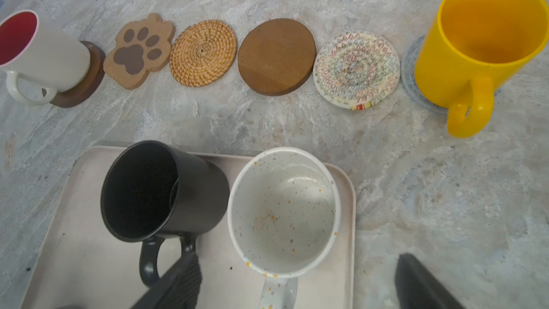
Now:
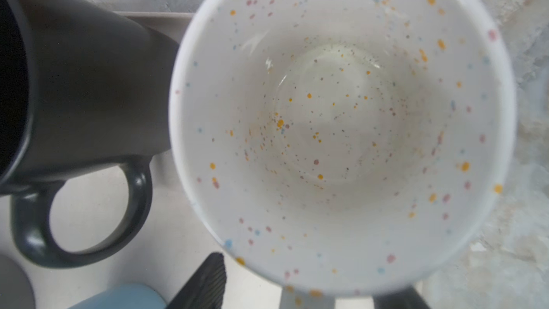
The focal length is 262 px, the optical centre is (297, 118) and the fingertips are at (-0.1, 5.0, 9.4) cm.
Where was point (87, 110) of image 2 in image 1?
[186, 204]
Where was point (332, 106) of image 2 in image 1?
[301, 208]
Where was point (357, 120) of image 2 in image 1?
[314, 216]
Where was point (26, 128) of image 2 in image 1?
[171, 209]
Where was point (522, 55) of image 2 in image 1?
[400, 184]
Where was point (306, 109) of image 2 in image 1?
[287, 209]
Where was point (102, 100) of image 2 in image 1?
[191, 199]
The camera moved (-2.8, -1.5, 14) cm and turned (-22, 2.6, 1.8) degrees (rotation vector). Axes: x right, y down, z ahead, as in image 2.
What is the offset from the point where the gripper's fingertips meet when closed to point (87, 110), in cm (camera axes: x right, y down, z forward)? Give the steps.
In image 1: (186, 204)
Lens distortion: small
Without the rotation = (186, 204) rotated by (22, -2.6, -1.8) degrees = (179, 105)
Shift in x = 179 - 87 = 92 px
Pixels from centre = 179 - 297 = -118 px
Depth = (focal length · move right - pixels from centre · move ahead) / shift = (262 · (-2.8) - (-118) · 14) / 92 = (-733.6 - (-1652)) / 92 = 918.4 / 92 = 10.0 cm
Right of the camera = (x - centre x) · depth / focal length = (87 - 297) · 10.0 / 262 = -8.0 cm
Down from the camera = (y - centre y) · depth / focal length = (110 - 118) · 10.0 / 262 = -0.3 cm
From the fingertips = (right, down, depth) - fingertips = (-8.0, -0.3, 10.0) - (-0.1, 5.0, 9.4) = (-7.9, -5.3, 0.6) cm
If I closed now, would that point be between the fingertips? no
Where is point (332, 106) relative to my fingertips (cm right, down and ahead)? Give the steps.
In image 1: (301, 208)
Lens distortion: small
Without the rotation = (301, 208) rotated by (22, -2.6, -1.8) degrees = (290, 104)
Shift in x = 290 - 332 = -42 px
Pixels from centre = 290 - 297 = -7 px
Depth = (focal length · move right - pixels from centre · move ahead) / shift = (262 · (-2.8) - (-7) · 14) / (-42) = (-733.6 - (-98)) / (-42) = -635.6 / (-42) = 15.1 cm
Right of the camera = (x - centre x) · depth / focal length = (332 - 297) · 15.1 / 262 = 2.0 cm
Down from the camera = (y - centre y) · depth / focal length = (106 - 118) · 15.1 / 262 = -0.7 cm
From the fingertips = (right, down, depth) - fingertips = (2.0, -0.7, 15.1) - (-0.1, 5.0, 9.4) = (2.1, -5.7, 5.7) cm
If I closed now, would that point be between the fingertips? no
